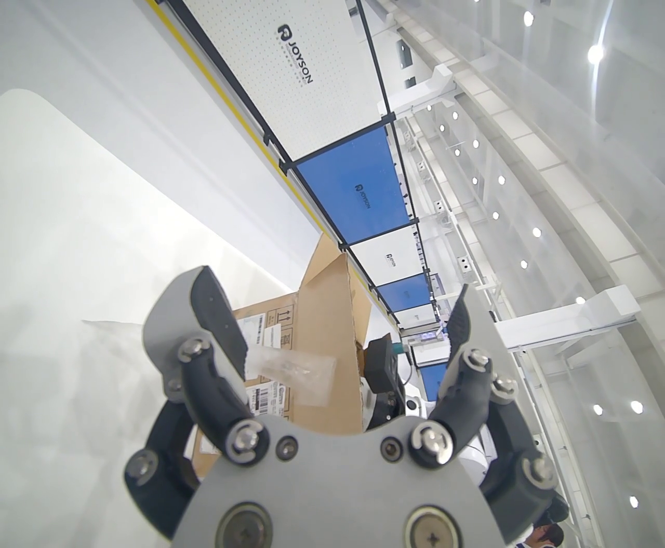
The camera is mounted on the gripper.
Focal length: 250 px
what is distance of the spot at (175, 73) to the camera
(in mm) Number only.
1412

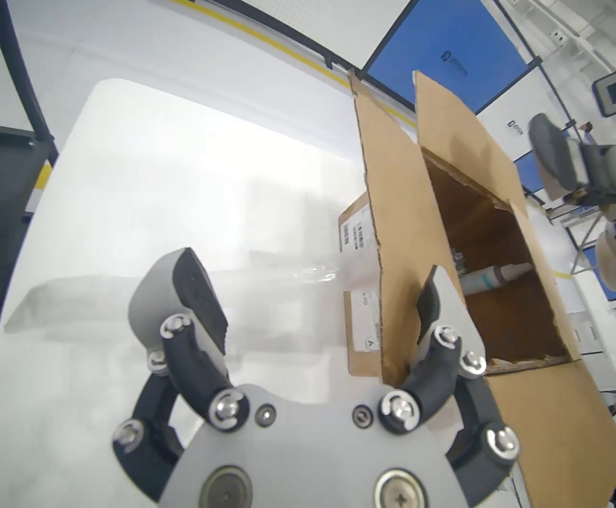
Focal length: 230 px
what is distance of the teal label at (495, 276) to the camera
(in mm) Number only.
384

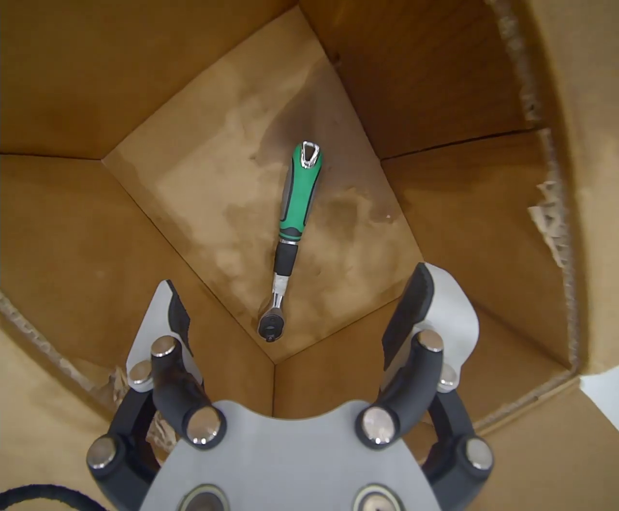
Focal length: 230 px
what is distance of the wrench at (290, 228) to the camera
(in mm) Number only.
217

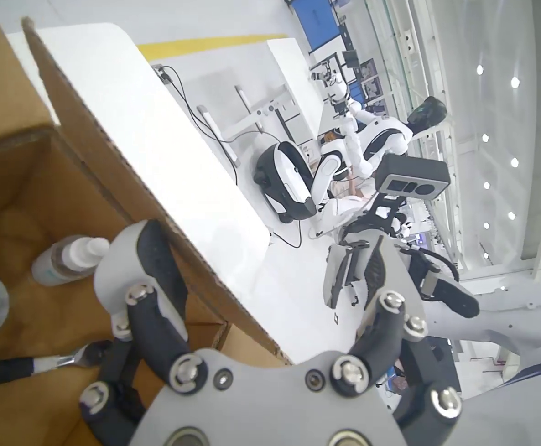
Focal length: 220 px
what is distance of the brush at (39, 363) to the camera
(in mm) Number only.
191

